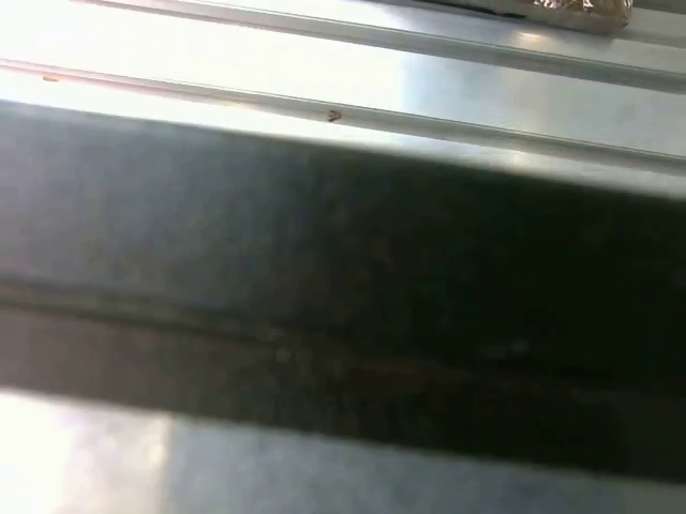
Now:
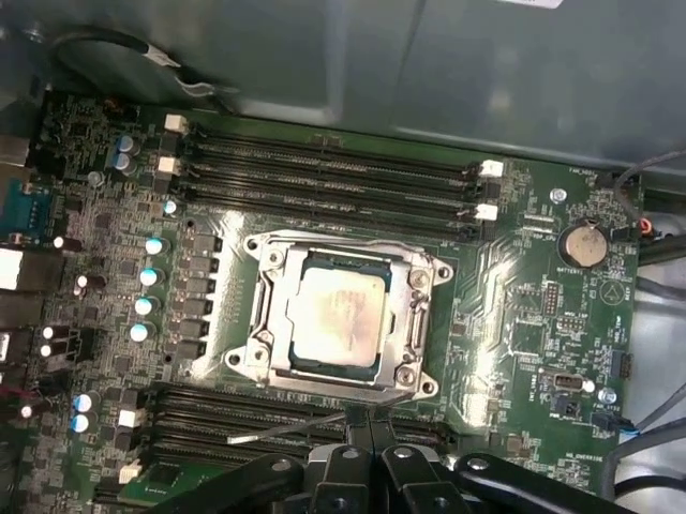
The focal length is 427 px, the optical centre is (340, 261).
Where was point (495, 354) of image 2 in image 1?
out of view
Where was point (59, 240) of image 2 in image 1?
out of view
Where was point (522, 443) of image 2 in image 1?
out of view
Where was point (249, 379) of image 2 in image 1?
out of view
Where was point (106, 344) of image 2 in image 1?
out of view
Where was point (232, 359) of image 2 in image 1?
out of view
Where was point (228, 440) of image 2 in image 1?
out of view
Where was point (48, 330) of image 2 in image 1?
out of view
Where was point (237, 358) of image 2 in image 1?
out of view
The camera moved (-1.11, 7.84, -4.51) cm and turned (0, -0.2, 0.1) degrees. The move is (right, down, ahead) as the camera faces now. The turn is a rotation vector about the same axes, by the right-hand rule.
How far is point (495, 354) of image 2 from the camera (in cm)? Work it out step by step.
Match in image 1: out of view, so can't triangulate
Estimated depth ≈ 20.6 cm
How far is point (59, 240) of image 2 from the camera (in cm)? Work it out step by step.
Match in image 1: out of view, so can't triangulate
Estimated depth ≈ 19.4 cm
